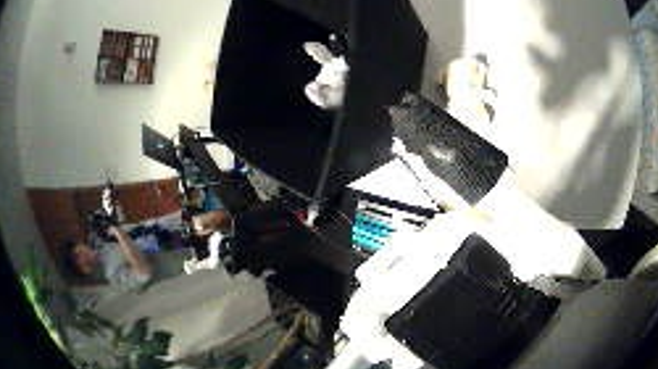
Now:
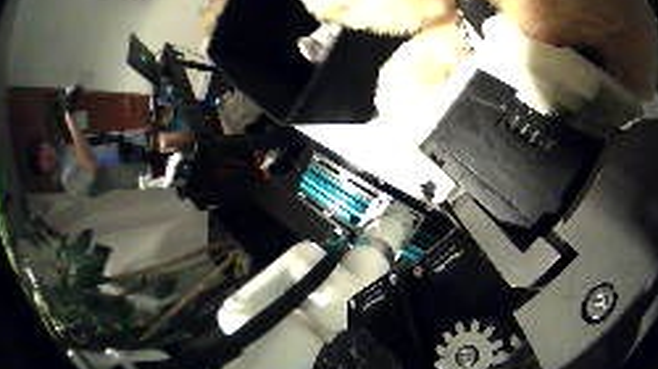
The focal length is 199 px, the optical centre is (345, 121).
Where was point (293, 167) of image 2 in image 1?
[339, 215]
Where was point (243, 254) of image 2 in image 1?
[310, 314]
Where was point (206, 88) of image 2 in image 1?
[231, 159]
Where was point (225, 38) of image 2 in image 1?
[222, 106]
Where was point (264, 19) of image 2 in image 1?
[261, 78]
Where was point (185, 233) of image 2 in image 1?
[245, 306]
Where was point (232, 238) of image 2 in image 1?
[295, 301]
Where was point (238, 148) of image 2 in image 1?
[277, 211]
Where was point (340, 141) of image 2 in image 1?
[380, 184]
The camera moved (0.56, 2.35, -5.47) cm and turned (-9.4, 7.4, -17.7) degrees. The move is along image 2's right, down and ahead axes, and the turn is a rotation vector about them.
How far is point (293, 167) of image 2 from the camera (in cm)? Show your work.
Match in image 1: (339, 215)
Lens distortion: small
With the camera's turn undone = (339, 215) rotated by (9.4, -7.4, 17.7) degrees = (292, 170)
Shift in y = 170 - 167 = 3 px, too small to triangulate
Estimated depth ≈ 152.2 cm
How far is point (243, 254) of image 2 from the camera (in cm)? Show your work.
Match in image 1: (310, 314)
Lens distortion: too large to triangulate
Estimated depth ≈ 111.7 cm
